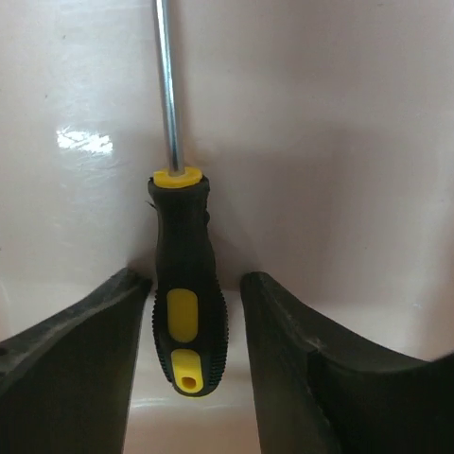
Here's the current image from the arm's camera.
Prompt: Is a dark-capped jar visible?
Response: No

Prompt: Find the screwdriver and give the pixel. Don't guess: give "none" if it isn't shown.
Response: [185, 274]

